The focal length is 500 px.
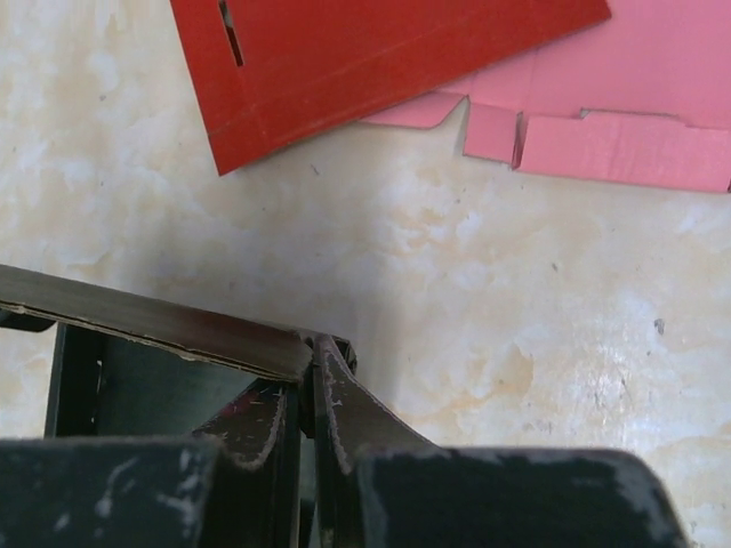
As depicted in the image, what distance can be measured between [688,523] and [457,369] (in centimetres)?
10.1

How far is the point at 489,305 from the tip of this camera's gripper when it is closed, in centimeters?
9.5

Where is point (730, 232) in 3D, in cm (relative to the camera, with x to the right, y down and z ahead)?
(13.9, -1.6, 19.9)

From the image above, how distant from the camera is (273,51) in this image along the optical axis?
0.219 metres

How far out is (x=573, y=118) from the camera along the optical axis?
200 mm

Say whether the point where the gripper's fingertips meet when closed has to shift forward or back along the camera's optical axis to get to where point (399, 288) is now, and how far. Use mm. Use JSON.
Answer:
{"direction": "forward", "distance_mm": 73}

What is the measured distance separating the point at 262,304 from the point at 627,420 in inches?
6.34

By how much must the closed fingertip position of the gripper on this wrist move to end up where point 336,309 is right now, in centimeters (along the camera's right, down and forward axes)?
(0.3, -0.5, 7.7)

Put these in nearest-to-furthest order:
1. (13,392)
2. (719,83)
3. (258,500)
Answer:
1. (258,500)
2. (719,83)
3. (13,392)

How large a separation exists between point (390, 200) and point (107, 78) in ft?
0.556

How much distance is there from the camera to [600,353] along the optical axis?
0.672 ft

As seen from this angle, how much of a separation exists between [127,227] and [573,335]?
218mm

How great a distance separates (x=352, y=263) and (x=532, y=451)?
192 mm

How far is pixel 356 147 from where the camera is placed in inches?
8.96

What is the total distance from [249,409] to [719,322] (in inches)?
7.50

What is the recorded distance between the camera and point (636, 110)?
205 mm

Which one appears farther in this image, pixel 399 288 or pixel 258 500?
pixel 399 288

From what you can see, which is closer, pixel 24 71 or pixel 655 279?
pixel 655 279

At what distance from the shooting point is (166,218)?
9.61 inches

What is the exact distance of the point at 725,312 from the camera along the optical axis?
0.650 feet

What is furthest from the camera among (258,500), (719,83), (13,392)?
(13,392)

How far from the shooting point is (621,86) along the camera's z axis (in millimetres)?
206

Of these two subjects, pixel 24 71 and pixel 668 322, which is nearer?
pixel 668 322

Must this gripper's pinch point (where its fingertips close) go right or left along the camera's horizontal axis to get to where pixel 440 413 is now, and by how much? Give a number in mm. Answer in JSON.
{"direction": "right", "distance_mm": 48}

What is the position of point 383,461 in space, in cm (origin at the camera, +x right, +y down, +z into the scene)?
(0.1, 1.3, 3.3)

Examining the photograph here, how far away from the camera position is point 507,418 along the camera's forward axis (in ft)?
0.688

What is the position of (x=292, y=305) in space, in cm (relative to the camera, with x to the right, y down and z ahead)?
(-3.4, 1.5, 22.9)
